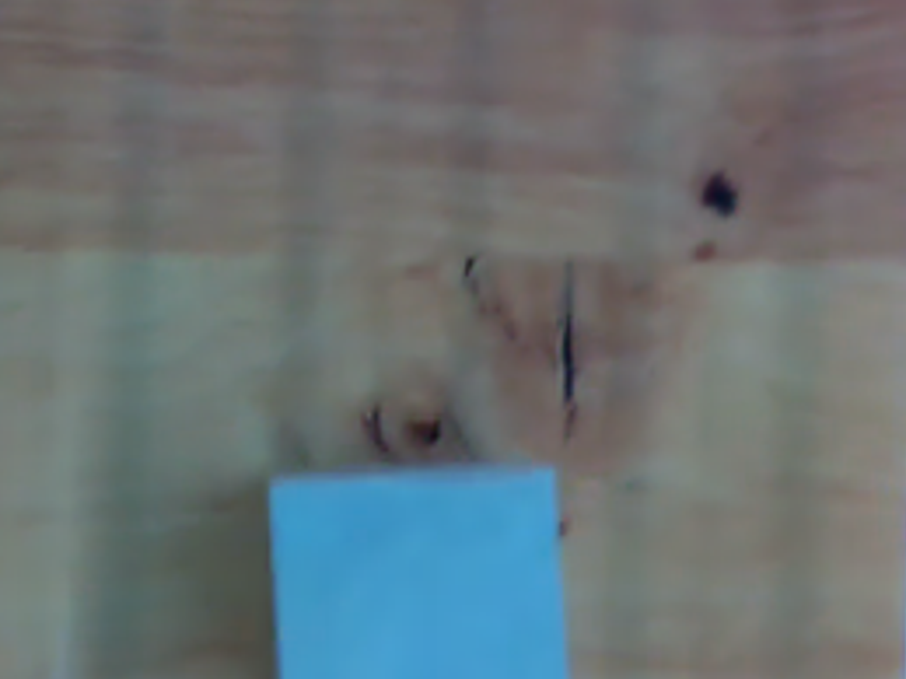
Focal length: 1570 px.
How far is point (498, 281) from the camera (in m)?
0.382
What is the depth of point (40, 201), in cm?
37.9
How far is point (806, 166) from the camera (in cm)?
38.4
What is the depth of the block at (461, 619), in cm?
31.7
